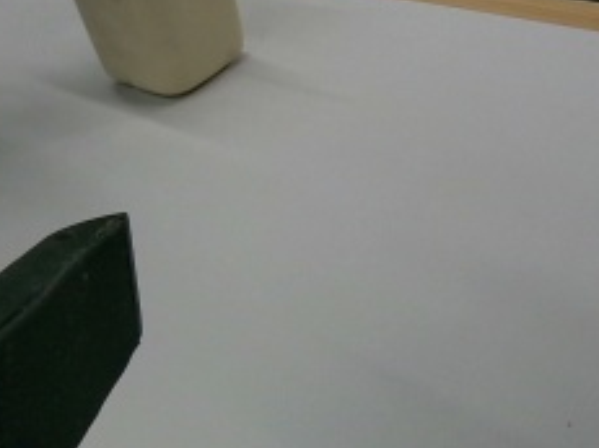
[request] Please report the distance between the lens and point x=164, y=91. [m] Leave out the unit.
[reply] 0.365
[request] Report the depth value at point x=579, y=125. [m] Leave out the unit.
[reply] 0.292
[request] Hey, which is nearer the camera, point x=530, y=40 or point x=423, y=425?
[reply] point x=423, y=425
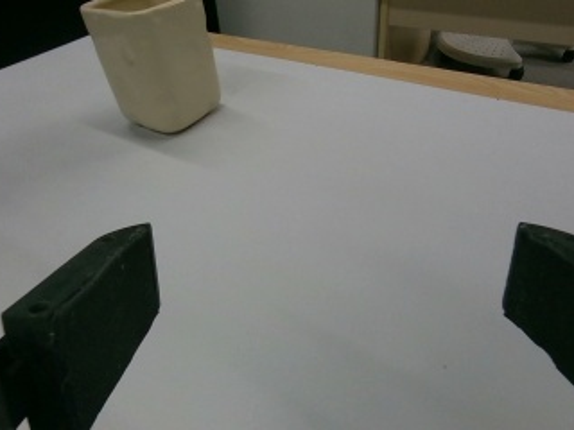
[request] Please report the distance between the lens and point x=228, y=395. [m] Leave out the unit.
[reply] 0.182
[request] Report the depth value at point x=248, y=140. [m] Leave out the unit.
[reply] 0.347
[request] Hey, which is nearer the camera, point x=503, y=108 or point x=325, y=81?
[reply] point x=503, y=108
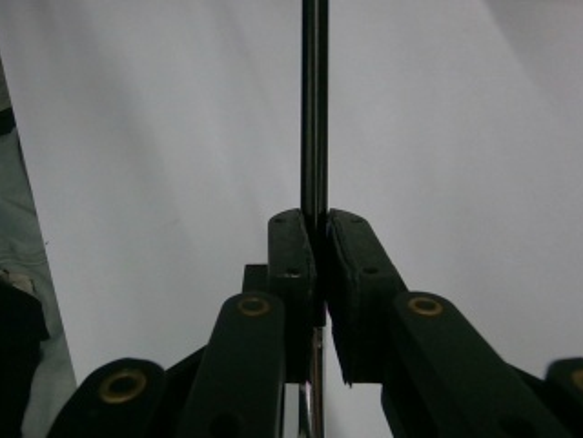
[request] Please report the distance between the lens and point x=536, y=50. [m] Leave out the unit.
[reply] 0.221
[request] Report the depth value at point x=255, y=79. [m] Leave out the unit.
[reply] 0.225
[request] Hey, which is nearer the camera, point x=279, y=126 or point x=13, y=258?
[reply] point x=279, y=126
